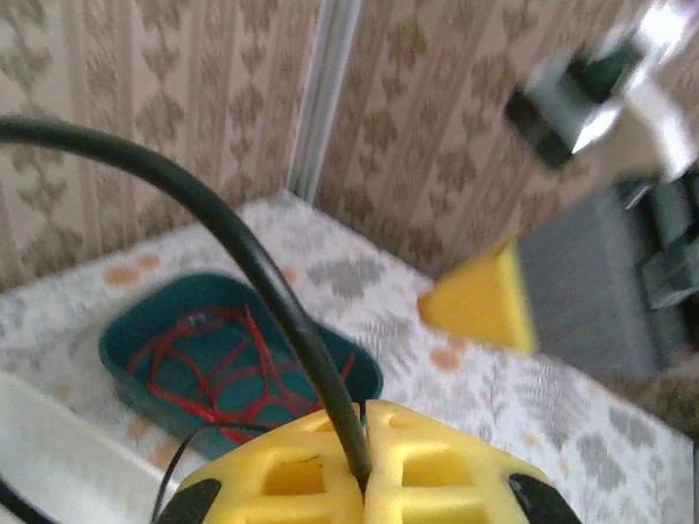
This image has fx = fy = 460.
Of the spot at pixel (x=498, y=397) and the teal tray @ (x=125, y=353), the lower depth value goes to the teal tray @ (x=125, y=353).
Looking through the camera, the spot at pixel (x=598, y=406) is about 22.6 inches away.
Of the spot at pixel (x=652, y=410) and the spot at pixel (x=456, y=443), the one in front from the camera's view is the spot at pixel (x=456, y=443).
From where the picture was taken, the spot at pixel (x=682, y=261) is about 5.3 inches away.
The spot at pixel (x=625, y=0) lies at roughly 19.4 inches from the camera.
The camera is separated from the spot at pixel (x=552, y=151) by 7.8 inches.
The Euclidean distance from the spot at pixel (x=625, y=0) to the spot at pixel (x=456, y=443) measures 23.6 inches.
